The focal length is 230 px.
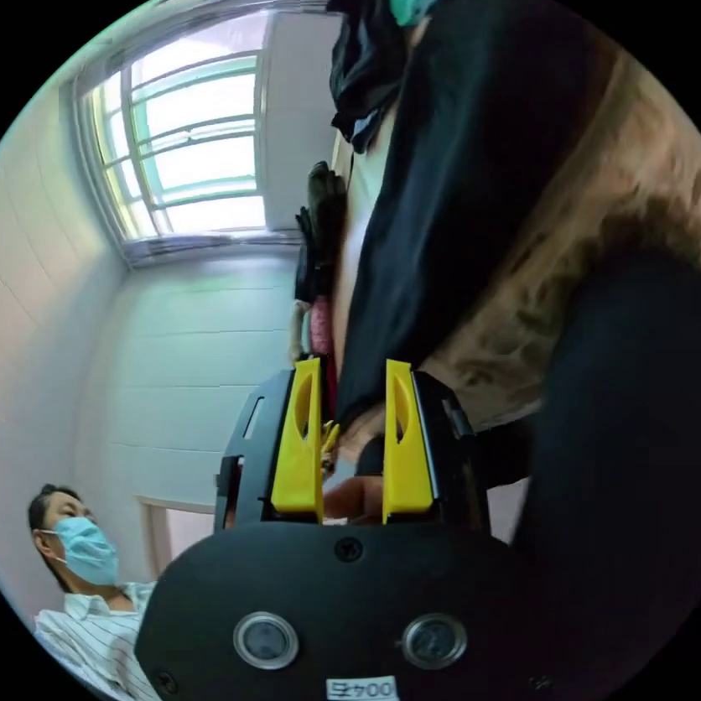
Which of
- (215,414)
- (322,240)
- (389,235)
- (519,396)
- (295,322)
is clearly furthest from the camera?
(215,414)

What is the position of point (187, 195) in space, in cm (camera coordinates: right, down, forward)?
(-215.1, -209.5, 227.8)

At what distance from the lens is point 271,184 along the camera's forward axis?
235.4 cm

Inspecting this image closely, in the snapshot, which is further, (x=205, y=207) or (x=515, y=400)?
(x=205, y=207)

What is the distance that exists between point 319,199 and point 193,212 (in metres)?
2.883

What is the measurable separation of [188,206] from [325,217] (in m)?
2.885

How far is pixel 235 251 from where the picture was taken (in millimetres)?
2998

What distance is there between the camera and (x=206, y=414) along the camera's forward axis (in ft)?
6.726

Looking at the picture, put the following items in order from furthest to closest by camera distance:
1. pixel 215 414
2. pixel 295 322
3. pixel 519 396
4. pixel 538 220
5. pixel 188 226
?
pixel 188 226 → pixel 215 414 → pixel 295 322 → pixel 519 396 → pixel 538 220

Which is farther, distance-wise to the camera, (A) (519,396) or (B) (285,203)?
(B) (285,203)

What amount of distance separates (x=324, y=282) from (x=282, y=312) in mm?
1579

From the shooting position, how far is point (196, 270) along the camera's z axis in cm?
281.4

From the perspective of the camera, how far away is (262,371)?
7.832 ft

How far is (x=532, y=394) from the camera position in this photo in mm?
251

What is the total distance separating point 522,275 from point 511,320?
0.046 m

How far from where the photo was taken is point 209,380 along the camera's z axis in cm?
221.6

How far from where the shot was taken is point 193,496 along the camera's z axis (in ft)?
5.351

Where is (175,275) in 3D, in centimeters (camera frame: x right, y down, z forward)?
(-248.8, -111.7, 271.5)

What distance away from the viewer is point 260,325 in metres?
2.637

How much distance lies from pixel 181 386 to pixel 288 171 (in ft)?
8.795

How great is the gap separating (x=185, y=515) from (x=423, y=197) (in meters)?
2.813

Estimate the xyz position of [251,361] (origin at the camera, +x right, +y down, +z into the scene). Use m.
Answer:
(-1.085, 0.110, 2.416)

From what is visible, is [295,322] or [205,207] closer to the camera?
[295,322]
